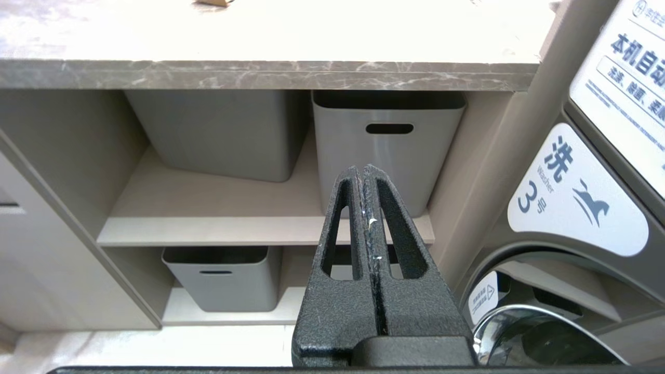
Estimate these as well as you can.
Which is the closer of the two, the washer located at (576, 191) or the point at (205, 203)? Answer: The washer located at (576, 191)
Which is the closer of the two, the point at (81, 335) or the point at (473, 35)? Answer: The point at (473, 35)
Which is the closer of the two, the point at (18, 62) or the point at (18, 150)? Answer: The point at (18, 62)
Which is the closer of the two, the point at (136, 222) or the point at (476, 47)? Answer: The point at (476, 47)
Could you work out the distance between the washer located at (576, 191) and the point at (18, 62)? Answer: 23.8in
